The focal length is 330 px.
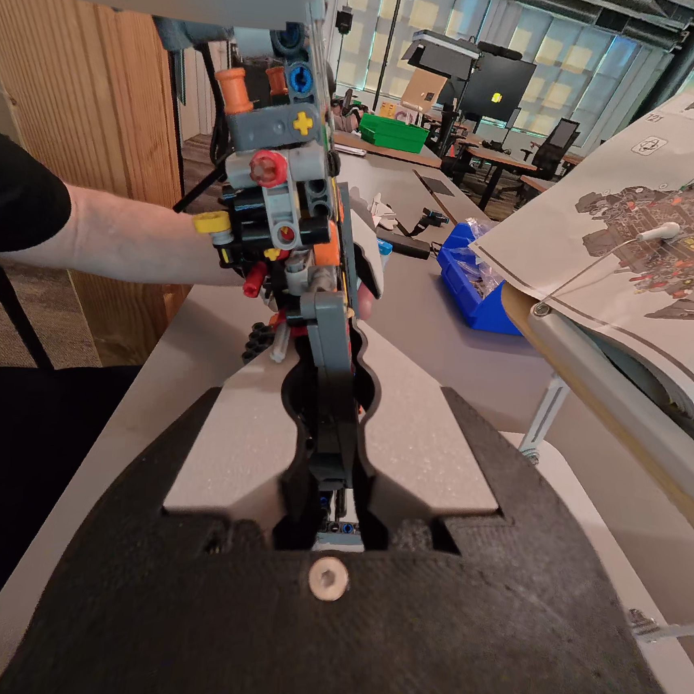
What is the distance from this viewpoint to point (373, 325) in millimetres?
492

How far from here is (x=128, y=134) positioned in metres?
0.485

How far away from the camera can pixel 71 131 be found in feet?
1.553

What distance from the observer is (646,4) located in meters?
4.990

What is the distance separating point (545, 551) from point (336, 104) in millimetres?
2274

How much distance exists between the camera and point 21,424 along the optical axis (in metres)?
0.333

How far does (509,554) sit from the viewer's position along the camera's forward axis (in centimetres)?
5.7

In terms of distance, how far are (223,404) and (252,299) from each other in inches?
16.14

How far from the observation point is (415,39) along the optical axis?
1513 mm

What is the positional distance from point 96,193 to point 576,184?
48.1 centimetres

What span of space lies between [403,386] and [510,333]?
528 millimetres

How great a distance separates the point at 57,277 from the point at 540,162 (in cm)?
580.0

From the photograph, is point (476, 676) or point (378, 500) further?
point (378, 500)

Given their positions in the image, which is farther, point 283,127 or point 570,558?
point 283,127

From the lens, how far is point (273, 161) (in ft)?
0.273

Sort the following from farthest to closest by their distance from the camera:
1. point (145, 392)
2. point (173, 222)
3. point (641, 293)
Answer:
1. point (173, 222)
2. point (145, 392)
3. point (641, 293)

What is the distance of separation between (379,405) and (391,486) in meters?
0.024

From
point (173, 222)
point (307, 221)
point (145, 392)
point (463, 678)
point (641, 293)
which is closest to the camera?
point (463, 678)

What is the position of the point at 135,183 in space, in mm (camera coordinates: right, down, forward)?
(-353, -271, 529)

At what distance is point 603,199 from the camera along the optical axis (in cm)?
27.5

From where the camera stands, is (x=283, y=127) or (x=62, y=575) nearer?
(x=62, y=575)

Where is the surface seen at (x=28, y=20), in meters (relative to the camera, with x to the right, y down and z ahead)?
(-0.400, -0.410, 0.398)

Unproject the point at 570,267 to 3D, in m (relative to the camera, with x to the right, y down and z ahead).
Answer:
(0.165, -0.059, 0.252)
